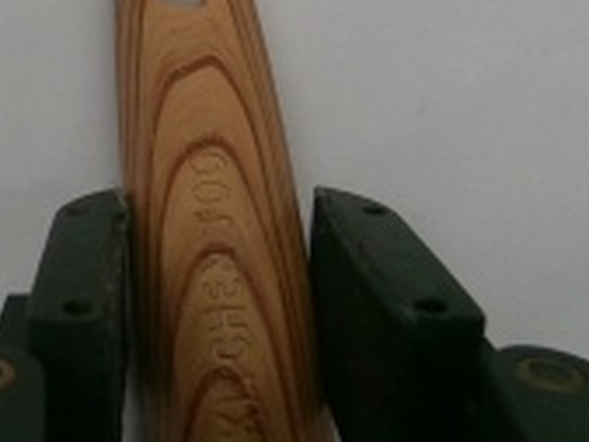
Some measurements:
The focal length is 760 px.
Q: Point (336, 161) closer than 19 cm to the lens? True or false?
A: True
Q: which of point (451, 363) and point (155, 5) does the camera see from farther away
A: Point (155, 5)
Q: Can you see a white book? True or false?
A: False
